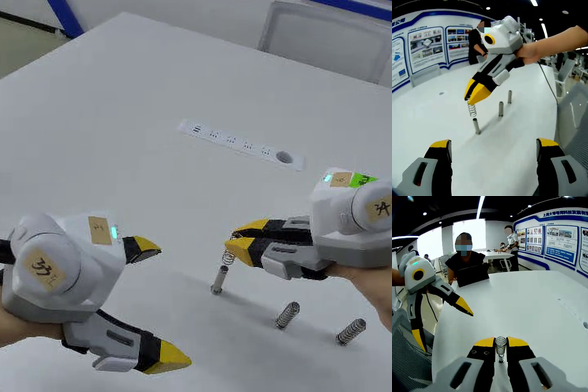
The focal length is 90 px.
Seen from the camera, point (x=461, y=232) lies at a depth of 3.430 m.
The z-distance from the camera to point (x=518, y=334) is 0.232 m.
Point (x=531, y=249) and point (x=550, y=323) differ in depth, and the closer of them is point (x=550, y=323).
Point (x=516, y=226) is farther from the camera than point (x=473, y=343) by 3.069 m.
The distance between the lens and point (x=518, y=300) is 0.380 m.
